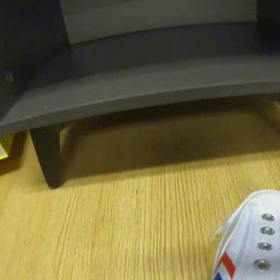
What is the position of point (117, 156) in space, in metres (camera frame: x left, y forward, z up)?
(0.028, 0.351, -0.022)

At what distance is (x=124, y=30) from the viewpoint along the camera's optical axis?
45.5 centimetres

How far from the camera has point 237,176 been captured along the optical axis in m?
0.288

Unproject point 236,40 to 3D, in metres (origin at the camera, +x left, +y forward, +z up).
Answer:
(-0.115, 0.344, 0.154)

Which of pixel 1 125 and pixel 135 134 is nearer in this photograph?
pixel 1 125

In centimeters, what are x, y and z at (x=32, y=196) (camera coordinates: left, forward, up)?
(13.5, 33.3, -7.2)

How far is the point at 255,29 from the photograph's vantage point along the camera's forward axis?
38.2 centimetres

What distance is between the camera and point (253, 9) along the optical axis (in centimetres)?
41.8

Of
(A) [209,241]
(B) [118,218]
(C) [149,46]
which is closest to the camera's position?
(A) [209,241]

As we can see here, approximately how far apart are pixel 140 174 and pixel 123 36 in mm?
262

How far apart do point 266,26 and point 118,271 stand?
0.428m

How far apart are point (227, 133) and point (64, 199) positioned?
0.214 metres

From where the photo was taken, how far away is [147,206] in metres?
0.279

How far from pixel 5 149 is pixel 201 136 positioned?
0.260m

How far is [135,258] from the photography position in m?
0.234

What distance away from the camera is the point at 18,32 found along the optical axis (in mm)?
302

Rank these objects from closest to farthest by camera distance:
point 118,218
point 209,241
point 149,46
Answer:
1. point 209,241
2. point 118,218
3. point 149,46

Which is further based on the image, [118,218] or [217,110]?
[217,110]

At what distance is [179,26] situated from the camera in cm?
44.3

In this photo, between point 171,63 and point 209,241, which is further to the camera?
point 171,63

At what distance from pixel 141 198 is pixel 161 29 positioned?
1.019 ft

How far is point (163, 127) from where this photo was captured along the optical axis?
38.1cm

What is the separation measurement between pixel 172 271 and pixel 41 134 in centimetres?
21.2
